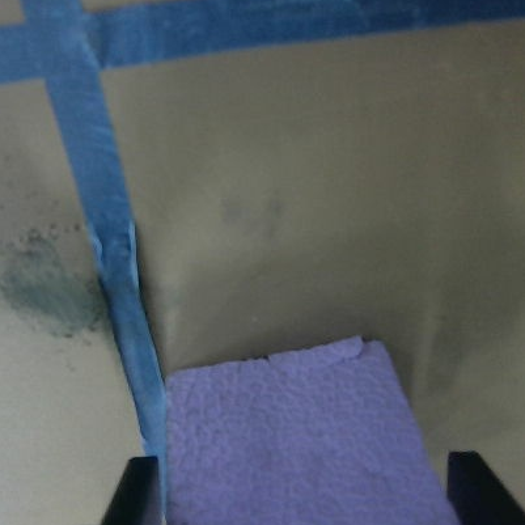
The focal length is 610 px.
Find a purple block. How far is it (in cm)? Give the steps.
Pixel: (300, 473)
Edge pixels: (168, 456), (426, 456)
Apparent size = 426 - 168 = 258 px
True size ≈ 5.7 cm
Depth = focal length * true size / apparent size = 610 * 5.7 / 258 = 13.5 cm
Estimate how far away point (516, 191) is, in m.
0.138
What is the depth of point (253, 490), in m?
0.126
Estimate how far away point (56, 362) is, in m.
0.152
